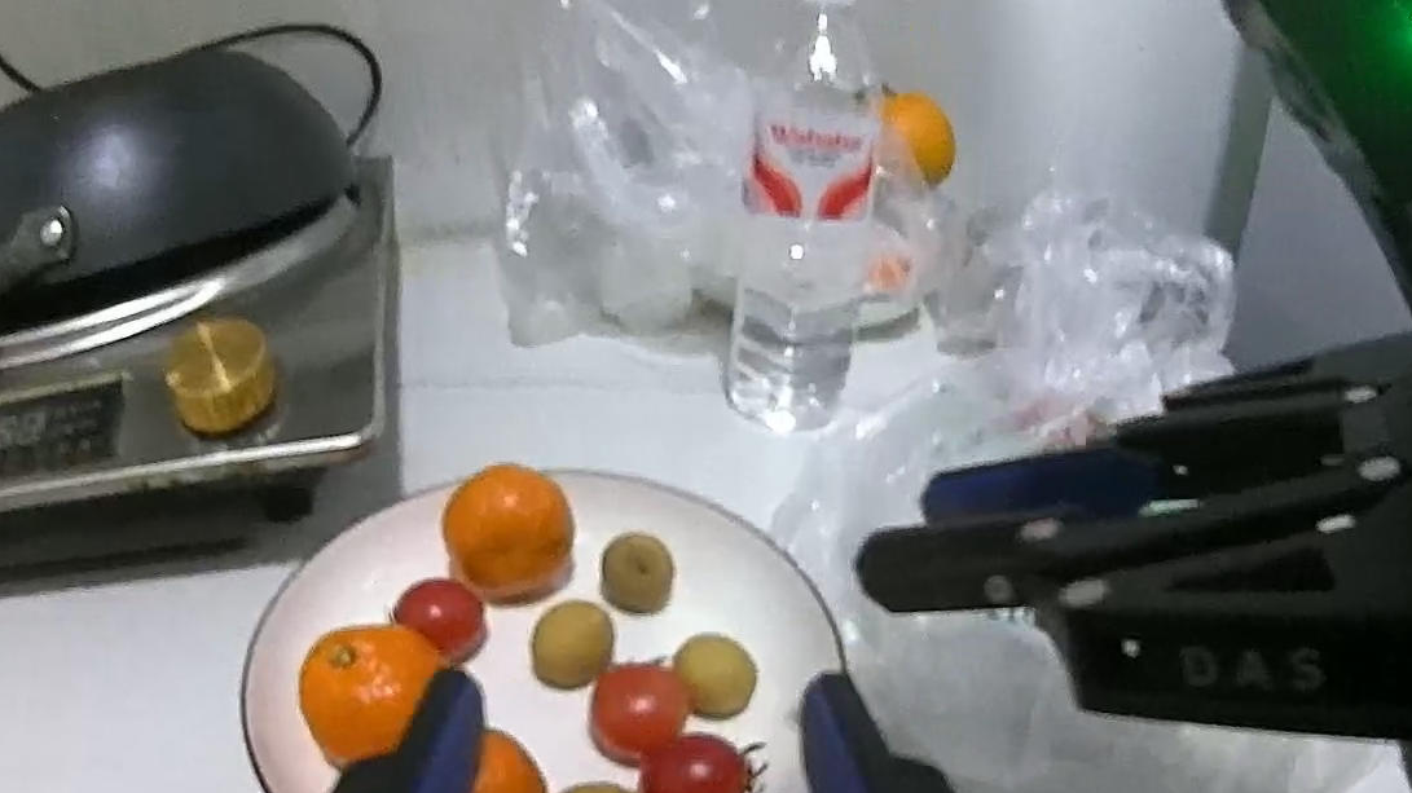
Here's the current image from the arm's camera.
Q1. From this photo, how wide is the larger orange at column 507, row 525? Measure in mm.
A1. about 42 millimeters

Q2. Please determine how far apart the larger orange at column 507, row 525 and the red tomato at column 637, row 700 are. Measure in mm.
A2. about 74 millimeters

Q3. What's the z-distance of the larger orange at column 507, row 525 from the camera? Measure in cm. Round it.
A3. about 25 centimeters

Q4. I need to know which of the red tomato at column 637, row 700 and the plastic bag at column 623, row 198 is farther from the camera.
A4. the plastic bag

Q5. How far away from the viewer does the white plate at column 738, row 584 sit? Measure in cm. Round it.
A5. about 27 centimeters

